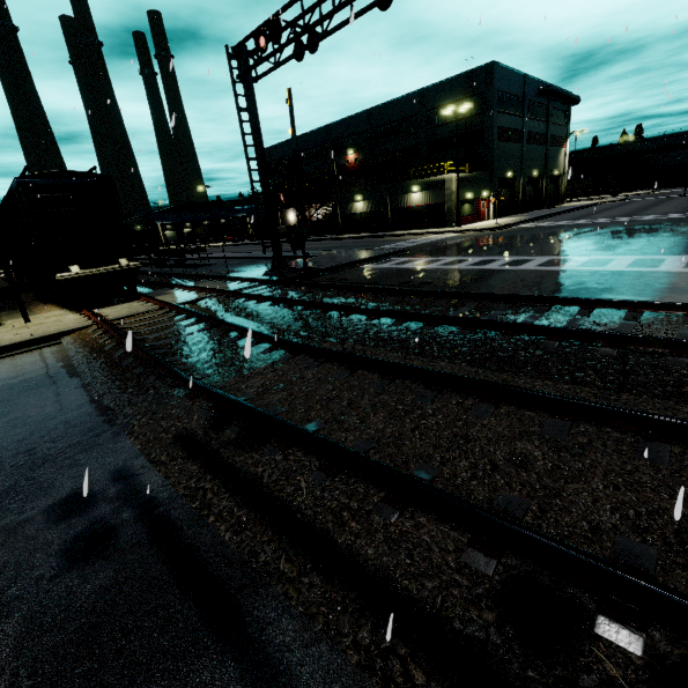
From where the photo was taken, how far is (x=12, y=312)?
57.4 feet

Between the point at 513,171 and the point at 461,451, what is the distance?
48624 millimetres

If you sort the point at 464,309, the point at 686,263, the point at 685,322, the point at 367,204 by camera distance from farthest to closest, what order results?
the point at 367,204
the point at 686,263
the point at 464,309
the point at 685,322

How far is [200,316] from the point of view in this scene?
10937 mm

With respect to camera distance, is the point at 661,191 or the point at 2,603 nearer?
the point at 2,603

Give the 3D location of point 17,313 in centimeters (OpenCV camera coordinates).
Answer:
(-1477, -135, 1693)

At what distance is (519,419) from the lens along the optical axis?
14.0 ft

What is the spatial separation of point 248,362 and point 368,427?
3624 mm

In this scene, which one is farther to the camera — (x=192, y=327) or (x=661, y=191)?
(x=661, y=191)

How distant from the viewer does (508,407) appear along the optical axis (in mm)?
4510

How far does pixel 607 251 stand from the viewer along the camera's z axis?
1498 cm

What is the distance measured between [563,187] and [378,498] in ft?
218

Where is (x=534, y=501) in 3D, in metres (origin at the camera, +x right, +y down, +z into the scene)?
(1.60, 1.32, 3.10)

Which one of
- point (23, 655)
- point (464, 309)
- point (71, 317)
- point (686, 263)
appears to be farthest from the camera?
point (71, 317)

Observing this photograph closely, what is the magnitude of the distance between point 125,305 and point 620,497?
16.1 m

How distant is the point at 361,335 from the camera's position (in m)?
8.11

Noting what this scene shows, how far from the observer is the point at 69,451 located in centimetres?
514

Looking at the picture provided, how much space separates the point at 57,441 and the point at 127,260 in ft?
41.6

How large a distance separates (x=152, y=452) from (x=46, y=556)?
5.01ft

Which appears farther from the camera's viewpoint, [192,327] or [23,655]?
[192,327]

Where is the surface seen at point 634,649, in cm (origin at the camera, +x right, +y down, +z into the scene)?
(158, 166, 200)

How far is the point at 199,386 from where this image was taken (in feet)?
19.8

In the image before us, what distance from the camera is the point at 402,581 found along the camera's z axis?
2.62m
